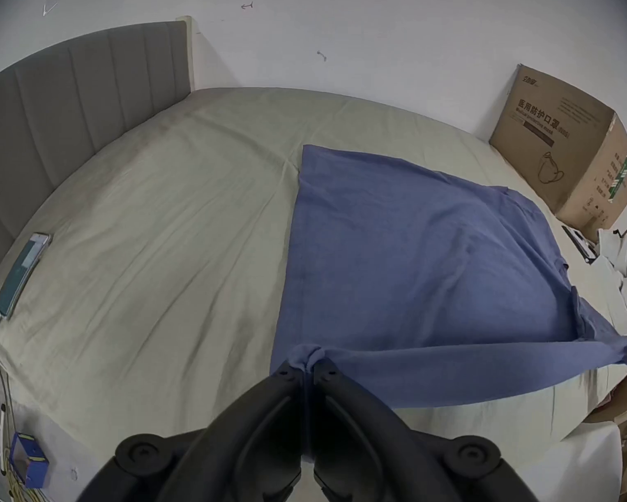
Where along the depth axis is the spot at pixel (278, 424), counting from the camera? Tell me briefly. Maybe 0.065 m.
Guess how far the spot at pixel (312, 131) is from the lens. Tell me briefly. That's 0.506 m.
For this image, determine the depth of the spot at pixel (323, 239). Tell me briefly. It's 0.275 m away.
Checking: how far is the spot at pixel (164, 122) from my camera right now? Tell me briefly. 0.517 m from the camera.
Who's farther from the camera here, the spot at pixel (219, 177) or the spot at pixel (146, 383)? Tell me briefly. Farther: the spot at pixel (219, 177)
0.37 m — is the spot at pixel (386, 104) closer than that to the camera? no
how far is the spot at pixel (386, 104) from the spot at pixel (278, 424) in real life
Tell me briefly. roughly 1.106 m
